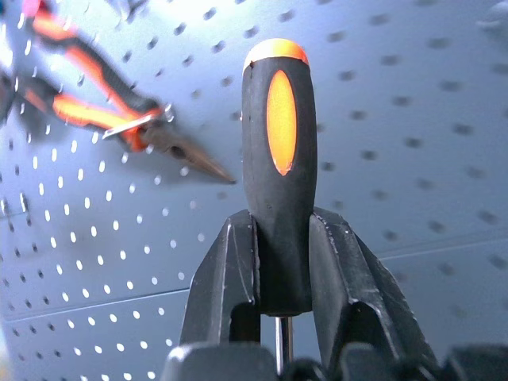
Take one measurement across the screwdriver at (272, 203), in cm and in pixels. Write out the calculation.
Real size ≈ 1.9 cm
Edges: (248, 204), (313, 202)
Apparent size = √((313 − 248)² + (204 − 202)²) = 65 px
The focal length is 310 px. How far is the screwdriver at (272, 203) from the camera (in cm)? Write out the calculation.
Distance = focal length × real size / apparent size = 310 × 1.9 / 65 = 9.1 cm
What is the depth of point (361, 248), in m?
0.07
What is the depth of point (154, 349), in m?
0.23
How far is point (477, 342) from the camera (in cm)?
16.9
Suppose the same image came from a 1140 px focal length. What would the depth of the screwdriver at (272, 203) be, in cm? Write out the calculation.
Distance = focal length × real size / apparent size = 1140 × 1.9 / 65 = 33.3 cm
